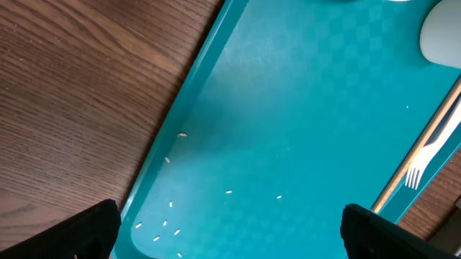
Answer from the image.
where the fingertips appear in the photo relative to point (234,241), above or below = above
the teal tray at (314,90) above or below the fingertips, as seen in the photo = above
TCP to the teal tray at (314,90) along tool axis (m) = 0.133
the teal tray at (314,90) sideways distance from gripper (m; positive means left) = -0.075
